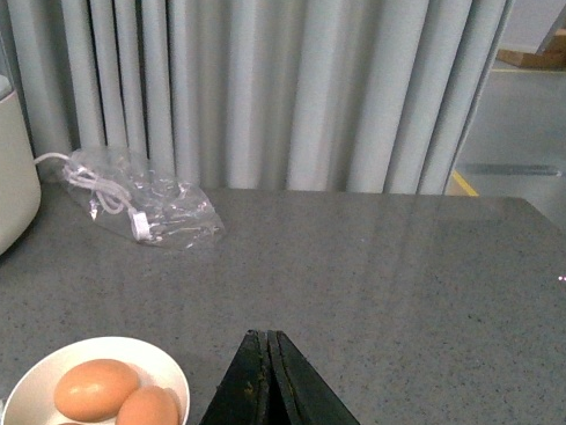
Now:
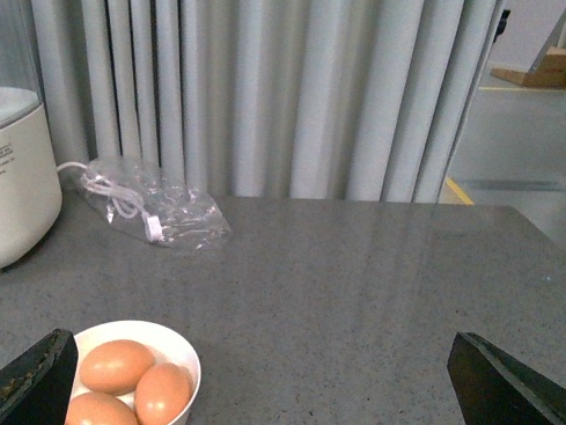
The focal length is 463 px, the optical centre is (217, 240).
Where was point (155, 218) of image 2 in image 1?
[142, 215]
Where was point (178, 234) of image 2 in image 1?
[167, 232]
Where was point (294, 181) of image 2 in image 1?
[292, 172]
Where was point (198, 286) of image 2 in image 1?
[188, 291]
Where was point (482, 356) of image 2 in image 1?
on the gripper
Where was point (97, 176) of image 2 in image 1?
[80, 168]
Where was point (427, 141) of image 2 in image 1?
[434, 129]
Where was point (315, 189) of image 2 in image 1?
[314, 180]
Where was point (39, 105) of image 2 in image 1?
[12, 92]
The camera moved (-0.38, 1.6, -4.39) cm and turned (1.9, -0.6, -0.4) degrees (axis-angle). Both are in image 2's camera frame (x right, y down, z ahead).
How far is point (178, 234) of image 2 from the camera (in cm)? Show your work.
In image 1: (167, 232)
Lens distortion: small
Corrected for the turn = (167, 232) rotated by (-1.9, 0.6, 0.4) degrees = (172, 247)
Parallax in y = 247 − 234 = 13 px
Pixels from centre = 247 − 240 = 7 px
Depth = (focal length × move down − pixels from centre × move ahead) / parallax = (463 × 1.6 − 7 × (-4.39)) / 13 = (740.8 − (-30.73)) / 13 = 771.53 / 13 = 59.3 cm
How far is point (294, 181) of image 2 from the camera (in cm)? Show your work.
In image 1: (292, 172)
Lens distortion: small
Corrected for the turn = (292, 172) rotated by (-1.9, 0.6, 0.4) degrees = (297, 188)
Parallax in y = 188 − 181 = 7 px, too small to triangulate
Estimated depth ≈ 74.9 cm
